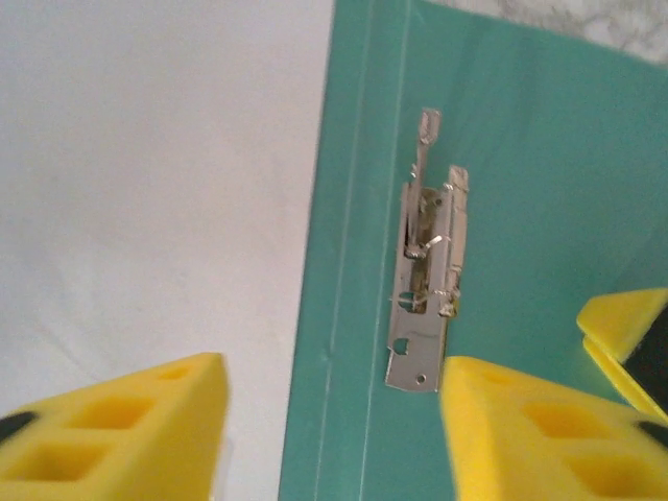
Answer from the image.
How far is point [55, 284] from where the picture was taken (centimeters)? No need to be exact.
17
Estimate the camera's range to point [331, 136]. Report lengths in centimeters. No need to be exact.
20
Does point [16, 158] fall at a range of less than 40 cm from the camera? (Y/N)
Y
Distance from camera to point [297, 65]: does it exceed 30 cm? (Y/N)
N
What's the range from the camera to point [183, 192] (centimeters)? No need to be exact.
19
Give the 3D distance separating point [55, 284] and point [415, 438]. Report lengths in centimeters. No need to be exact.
18
